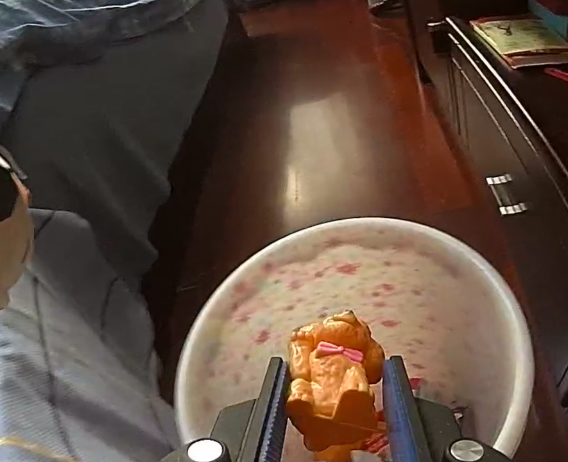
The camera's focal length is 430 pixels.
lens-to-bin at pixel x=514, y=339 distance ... 20.5 cm
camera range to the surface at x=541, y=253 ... 46.0 cm
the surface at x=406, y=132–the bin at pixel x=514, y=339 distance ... 95.0 cm
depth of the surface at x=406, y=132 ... 107.7 cm
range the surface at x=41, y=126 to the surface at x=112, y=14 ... 35.1 cm
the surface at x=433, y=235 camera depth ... 27.1 cm
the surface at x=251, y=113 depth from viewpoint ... 141.4 cm
